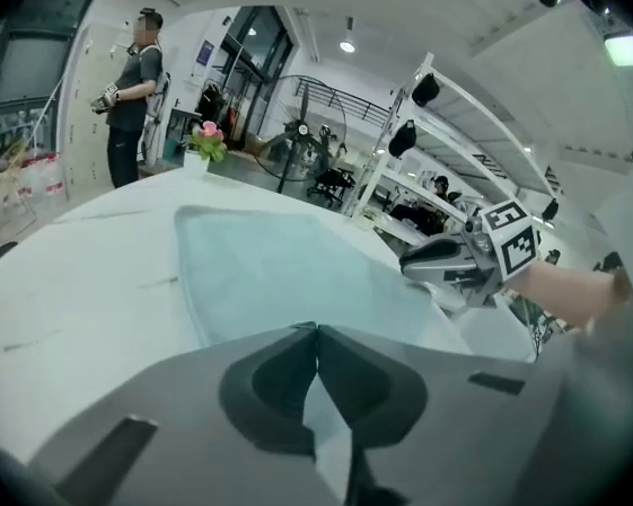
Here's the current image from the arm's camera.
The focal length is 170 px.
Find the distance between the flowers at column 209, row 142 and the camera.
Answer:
It's 0.34 meters away.
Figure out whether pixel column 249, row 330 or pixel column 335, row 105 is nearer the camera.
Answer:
Going with pixel column 249, row 330.
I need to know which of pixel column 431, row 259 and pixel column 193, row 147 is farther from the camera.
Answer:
Pixel column 193, row 147, by depth.
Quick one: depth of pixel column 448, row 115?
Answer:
Somewhere near 1.07 meters.
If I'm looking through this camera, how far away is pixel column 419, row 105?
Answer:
About 0.80 meters.
